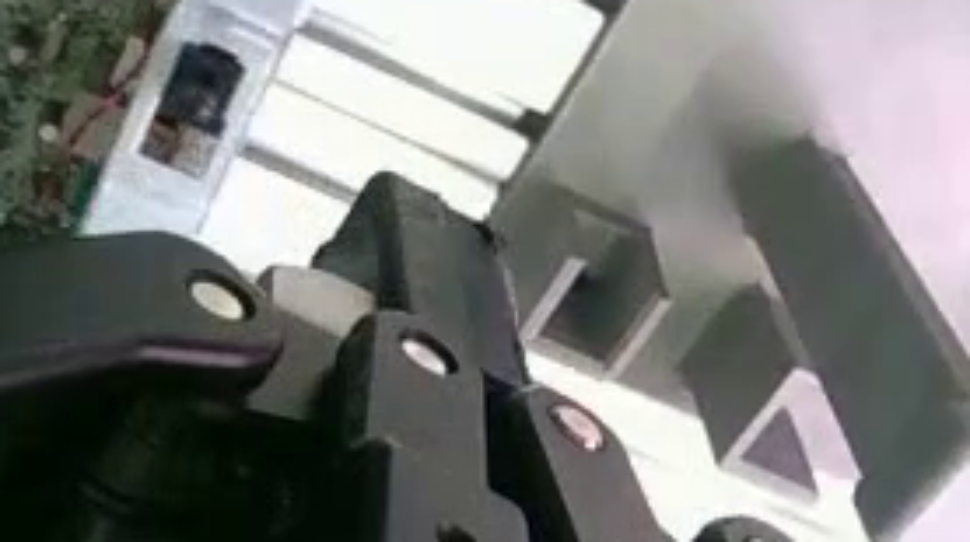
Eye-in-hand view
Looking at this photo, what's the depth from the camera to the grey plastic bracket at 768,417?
371 millimetres
